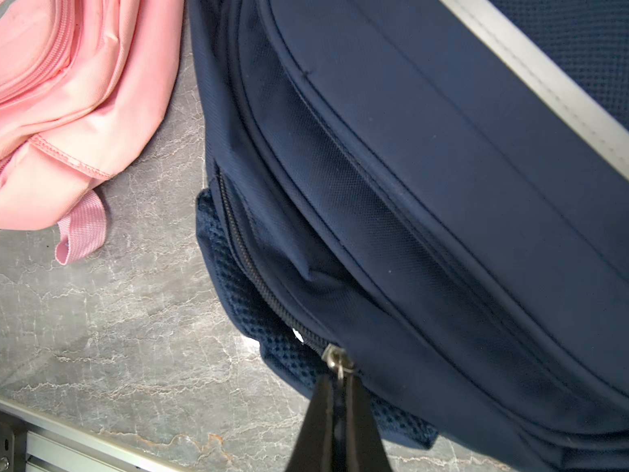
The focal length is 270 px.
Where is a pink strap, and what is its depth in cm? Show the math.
Position in the image: (84, 224)
Opposite edges: (55, 257), (104, 209)
Size in the image = sqrt((104 - 55)**2 + (257 - 209)**2) = 69 px
Real size ~ 5.7 cm
Distance = focal length * real size / size in the image = 270 * 5.7 / 69 = 22.3 cm
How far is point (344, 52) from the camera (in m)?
0.096
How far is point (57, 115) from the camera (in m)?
0.188
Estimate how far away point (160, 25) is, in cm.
20.5
